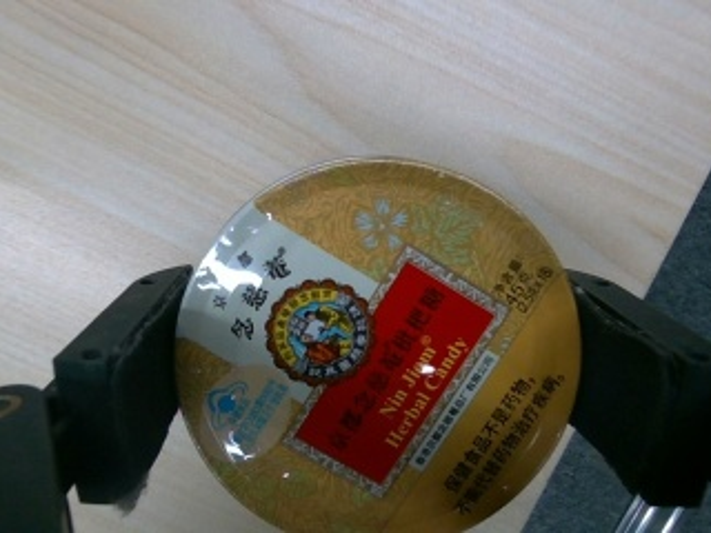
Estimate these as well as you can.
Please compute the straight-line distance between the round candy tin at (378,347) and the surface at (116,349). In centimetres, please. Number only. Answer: 3.6
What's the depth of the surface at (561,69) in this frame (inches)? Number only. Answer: 5.4
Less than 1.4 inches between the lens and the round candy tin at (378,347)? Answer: No
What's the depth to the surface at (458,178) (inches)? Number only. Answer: 2.7
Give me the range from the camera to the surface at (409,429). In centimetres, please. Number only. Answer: 7.3
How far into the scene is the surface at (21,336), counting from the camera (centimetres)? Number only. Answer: 13.0
